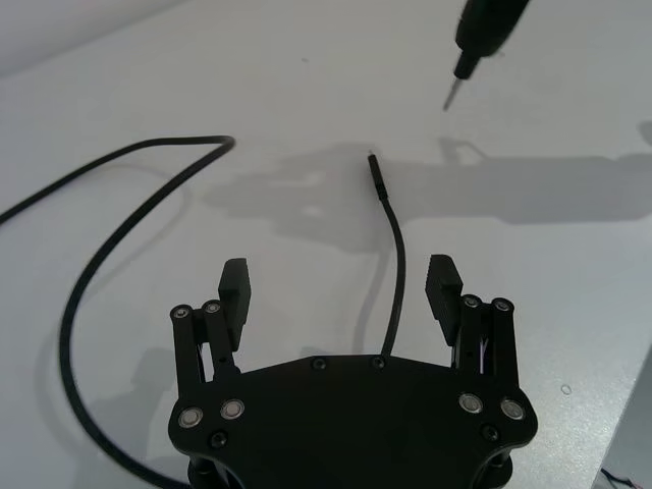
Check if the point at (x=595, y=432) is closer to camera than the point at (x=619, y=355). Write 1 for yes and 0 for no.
1
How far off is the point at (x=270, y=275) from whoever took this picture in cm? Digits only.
28
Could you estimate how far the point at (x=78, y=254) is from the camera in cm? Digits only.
29
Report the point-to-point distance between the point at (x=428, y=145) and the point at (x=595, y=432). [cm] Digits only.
27
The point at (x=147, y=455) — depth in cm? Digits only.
20
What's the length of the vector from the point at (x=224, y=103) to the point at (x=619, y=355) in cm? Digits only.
39
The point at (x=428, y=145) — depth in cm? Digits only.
40
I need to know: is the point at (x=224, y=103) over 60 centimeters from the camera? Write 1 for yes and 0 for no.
0
